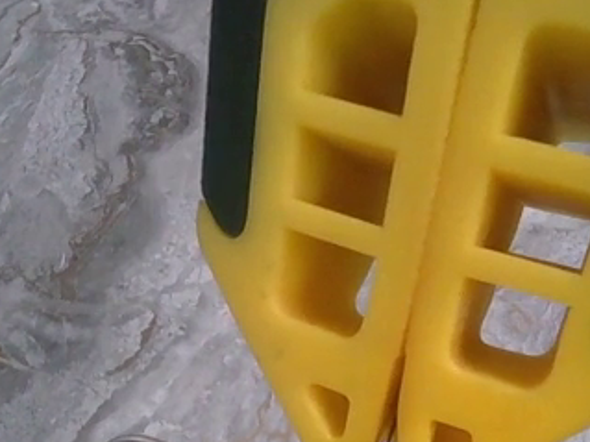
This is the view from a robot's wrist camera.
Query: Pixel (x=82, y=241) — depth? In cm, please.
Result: 41.4 cm
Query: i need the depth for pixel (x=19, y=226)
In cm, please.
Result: 42.1 cm
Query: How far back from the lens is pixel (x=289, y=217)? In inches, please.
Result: 2.9 in
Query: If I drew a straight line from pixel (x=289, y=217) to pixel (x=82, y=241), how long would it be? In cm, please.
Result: 35.9 cm
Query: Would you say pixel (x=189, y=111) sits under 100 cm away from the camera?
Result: yes
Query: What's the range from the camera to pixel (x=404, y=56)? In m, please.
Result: 0.074 m
